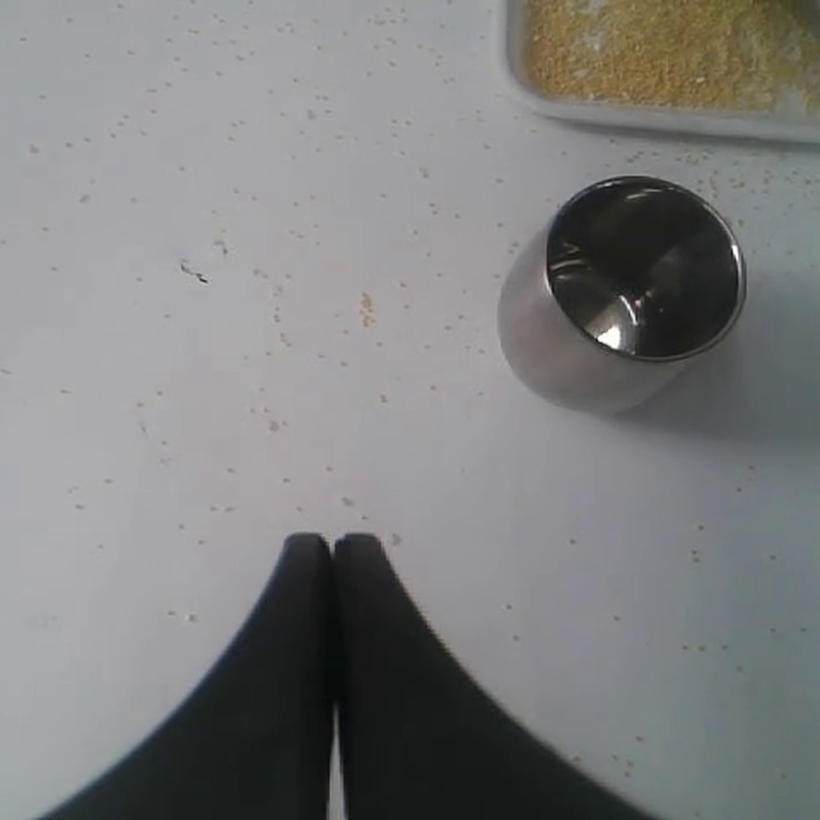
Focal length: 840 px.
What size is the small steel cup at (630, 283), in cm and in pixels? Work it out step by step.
Real size ~ 8.7 cm
Endpoints: (528, 386), (708, 206)
Size in pixels = sqrt((708 - 528)**2 + (386 - 206)**2) = 255 px
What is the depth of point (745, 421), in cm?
33.7
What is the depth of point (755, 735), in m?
0.300
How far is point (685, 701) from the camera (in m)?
0.302
